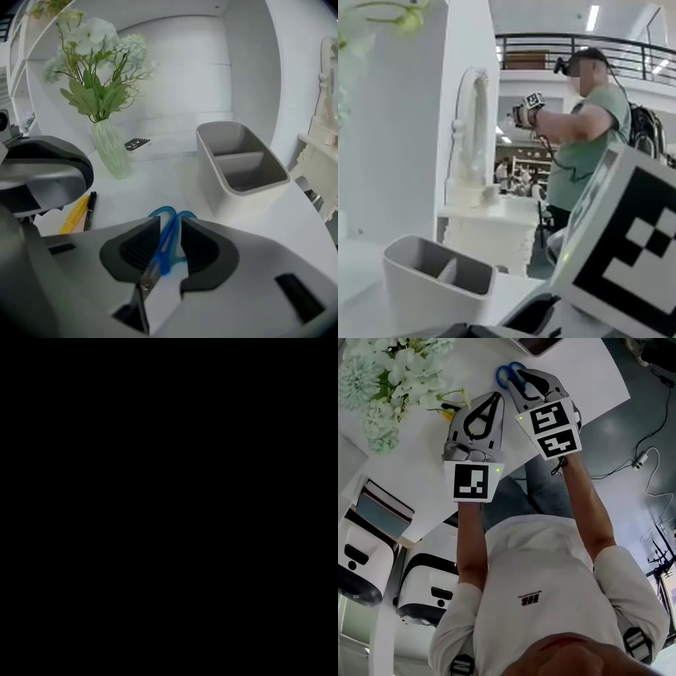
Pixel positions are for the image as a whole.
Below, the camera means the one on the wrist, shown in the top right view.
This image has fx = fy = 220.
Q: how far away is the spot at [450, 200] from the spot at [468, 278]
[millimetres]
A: About 823 mm.
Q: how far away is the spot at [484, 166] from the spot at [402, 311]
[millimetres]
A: About 1475 mm.
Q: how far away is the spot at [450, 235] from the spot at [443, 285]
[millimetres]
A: About 813 mm.
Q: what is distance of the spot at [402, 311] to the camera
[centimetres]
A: About 18.6 cm.
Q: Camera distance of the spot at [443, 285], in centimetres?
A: About 18.1 cm.
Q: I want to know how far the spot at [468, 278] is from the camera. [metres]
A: About 0.265 m.
